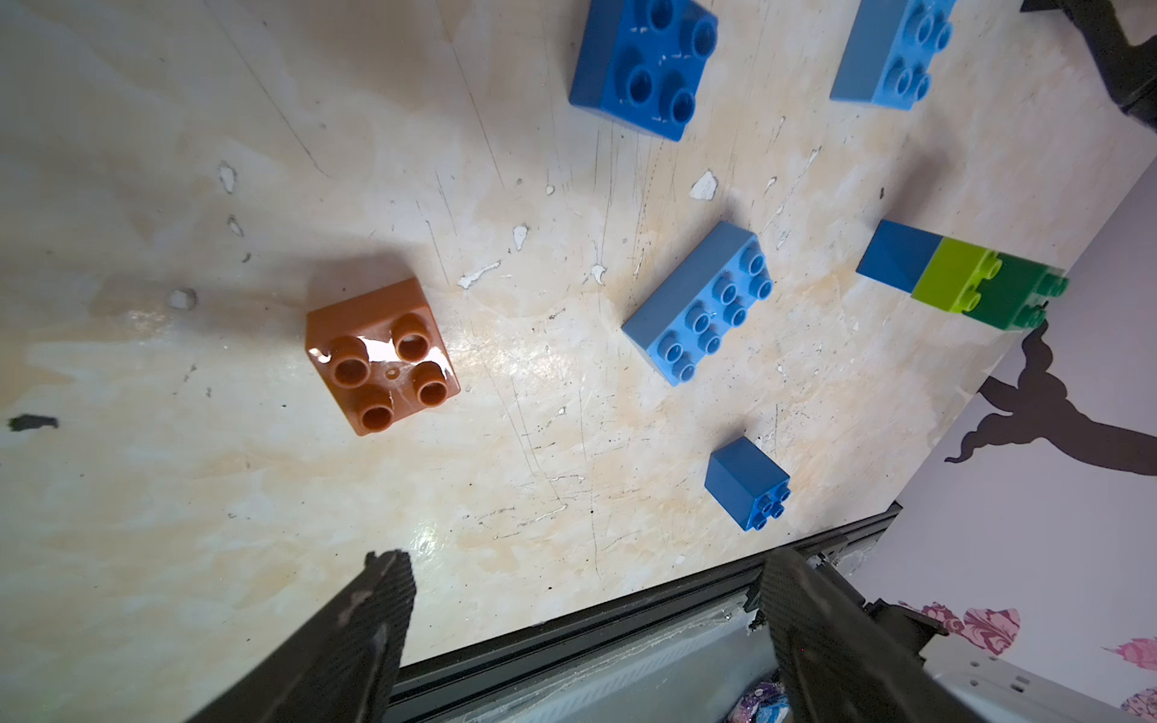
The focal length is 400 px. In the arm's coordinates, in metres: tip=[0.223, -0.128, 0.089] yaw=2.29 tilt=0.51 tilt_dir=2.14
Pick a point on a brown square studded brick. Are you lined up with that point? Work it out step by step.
Brown square studded brick: at (375, 347)
Spot straight below the gripper: (481, 388)
Offset right in the picture: about -0.030 m
Offset up in the picture: about 0.037 m
Picture right, in the arm's axes = (cos(yaw), sin(yaw)) = (cos(2.29), sin(2.29)) = (-0.659, 0.752)
Picture up, in the arm's axes = (-sin(yaw), cos(yaw)) = (-0.752, -0.659)
Move = offset right * picture right + offset up * picture up = -0.030 * (-0.659, 0.752) + 0.037 * (-0.752, -0.659) = (-0.008, -0.047) m
Target = tip + move = (0.223, -0.128) + (-0.008, -0.047) = (0.215, -0.175) m
Length of the move = sqrt((-0.008)^2 + (-0.047)^2) = 0.048 m
Lined up (within 0.02 m)? 0.048 >= 0.02, so no
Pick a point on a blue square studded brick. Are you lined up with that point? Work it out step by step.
Blue square studded brick: at (648, 41)
Spot straight below the gripper: (481, 388)
Offset right in the picture: about 0.052 m
Offset up in the picture: about 0.102 m
Picture right, in the arm's axes = (cos(yaw), sin(yaw)) = (cos(2.29), sin(2.29)) = (-0.659, 0.752)
Picture up, in the arm's axes = (-sin(yaw), cos(yaw)) = (-0.752, -0.659)
Move = offset right * picture right + offset up * picture up = 0.052 * (-0.659, 0.752) + 0.102 * (-0.752, -0.659) = (-0.111, -0.028) m
Target = tip + move = (0.223, -0.128) + (-0.111, -0.028) = (0.112, -0.156) m
Length of the move = sqrt((-0.111)^2 + (-0.028)^2) = 0.114 m
Lined up (within 0.02 m)? 0.114 >= 0.02, so no
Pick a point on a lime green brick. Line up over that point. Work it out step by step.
Lime green brick: at (962, 264)
Spot straight below the gripper: (481, 388)
Offset right in the picture: about 0.228 m
Offset up in the picture: about 0.021 m
Picture right, in the arm's axes = (cos(yaw), sin(yaw)) = (cos(2.29), sin(2.29)) = (-0.659, 0.752)
Picture up, in the arm's axes = (-sin(yaw), cos(yaw)) = (-0.752, -0.659)
Move = offset right * picture right + offset up * picture up = 0.228 * (-0.659, 0.752) + 0.021 * (-0.752, -0.659) = (-0.166, 0.158) m
Target = tip + move = (0.223, -0.128) + (-0.166, 0.158) = (0.057, 0.030) m
Length of the move = sqrt((-0.166)^2 + 0.158^2) = 0.229 m
Lined up before the move (within 0.02 m)? 0.229 >= 0.02, so no
